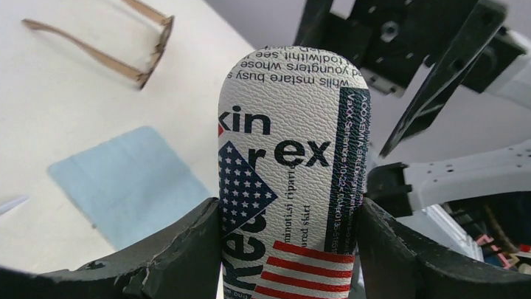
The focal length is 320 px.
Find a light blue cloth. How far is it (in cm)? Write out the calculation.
Pixel: (128, 182)
Opposite edges: (87, 217), (169, 147)
Apparent size = sqrt((169 - 87)^2 + (217 - 147)^2) = 108 px
Actual size ≈ 13.3 cm
Distance = focal length * actual size / apparent size = 320 * 13.3 / 108 = 39.4 cm
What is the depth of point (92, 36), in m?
0.44
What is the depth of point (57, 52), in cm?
39.3
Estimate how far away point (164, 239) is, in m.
0.09
